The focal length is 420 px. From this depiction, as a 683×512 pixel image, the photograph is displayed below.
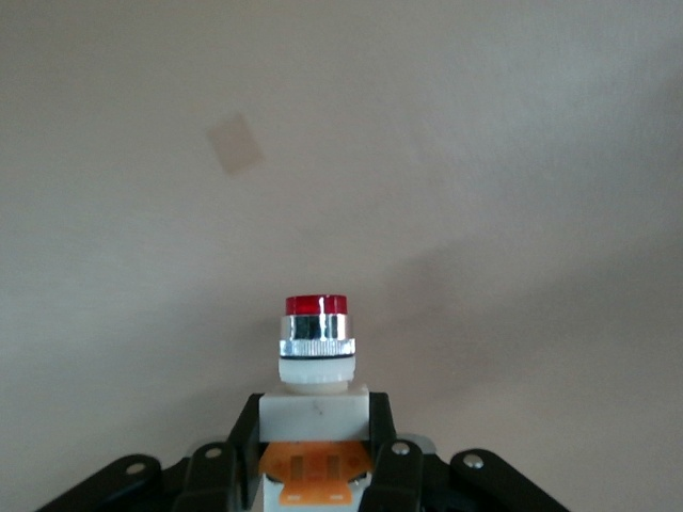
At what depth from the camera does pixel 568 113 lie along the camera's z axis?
0.704 ft

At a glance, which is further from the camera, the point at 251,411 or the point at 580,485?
the point at 580,485

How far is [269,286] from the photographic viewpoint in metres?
0.23

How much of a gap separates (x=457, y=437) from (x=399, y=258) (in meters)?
0.11

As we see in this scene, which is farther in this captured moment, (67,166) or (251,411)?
(67,166)

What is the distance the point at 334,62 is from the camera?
22.0 centimetres

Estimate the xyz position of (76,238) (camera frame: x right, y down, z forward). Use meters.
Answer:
(-0.155, -0.013, 0.237)

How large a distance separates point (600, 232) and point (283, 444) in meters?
0.19

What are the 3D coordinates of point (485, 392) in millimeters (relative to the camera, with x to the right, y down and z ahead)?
(78, 73, 230)

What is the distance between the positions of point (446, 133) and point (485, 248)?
64mm

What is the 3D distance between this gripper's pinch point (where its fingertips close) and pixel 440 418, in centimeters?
9.8

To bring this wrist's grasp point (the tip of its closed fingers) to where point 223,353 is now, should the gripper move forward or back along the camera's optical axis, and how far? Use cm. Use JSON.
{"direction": "forward", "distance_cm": 7.3}

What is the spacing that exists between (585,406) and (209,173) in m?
0.24

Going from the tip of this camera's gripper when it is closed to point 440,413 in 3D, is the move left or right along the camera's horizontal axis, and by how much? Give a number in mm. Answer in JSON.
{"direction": "right", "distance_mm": 64}

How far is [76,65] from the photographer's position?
22.9 centimetres

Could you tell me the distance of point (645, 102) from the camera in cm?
21.2

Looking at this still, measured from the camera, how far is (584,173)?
0.711 feet

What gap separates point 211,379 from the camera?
9.42 inches

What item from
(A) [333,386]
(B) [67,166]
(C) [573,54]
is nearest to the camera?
(A) [333,386]

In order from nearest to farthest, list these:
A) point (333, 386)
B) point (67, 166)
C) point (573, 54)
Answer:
point (333, 386), point (573, 54), point (67, 166)

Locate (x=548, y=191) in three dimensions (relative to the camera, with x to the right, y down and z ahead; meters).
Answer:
(0.108, -0.037, 0.219)

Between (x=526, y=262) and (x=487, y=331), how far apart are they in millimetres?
43

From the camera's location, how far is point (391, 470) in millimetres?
106

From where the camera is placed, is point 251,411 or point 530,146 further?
point 530,146

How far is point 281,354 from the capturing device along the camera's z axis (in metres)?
0.15

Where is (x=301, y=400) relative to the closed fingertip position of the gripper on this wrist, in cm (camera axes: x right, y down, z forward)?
(-0.4, -1.5, -2.6)

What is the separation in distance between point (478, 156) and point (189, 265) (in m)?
0.17
